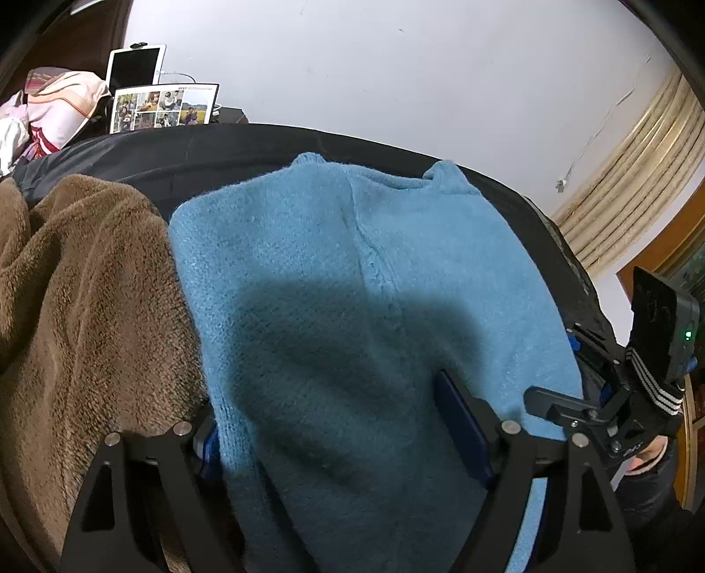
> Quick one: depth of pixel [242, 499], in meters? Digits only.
0.063
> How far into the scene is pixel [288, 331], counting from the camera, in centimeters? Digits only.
8.9
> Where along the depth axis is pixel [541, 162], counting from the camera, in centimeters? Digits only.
79.3
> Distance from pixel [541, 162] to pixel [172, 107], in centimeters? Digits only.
127.4
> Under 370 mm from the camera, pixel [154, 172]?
Yes.
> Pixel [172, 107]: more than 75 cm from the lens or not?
No.
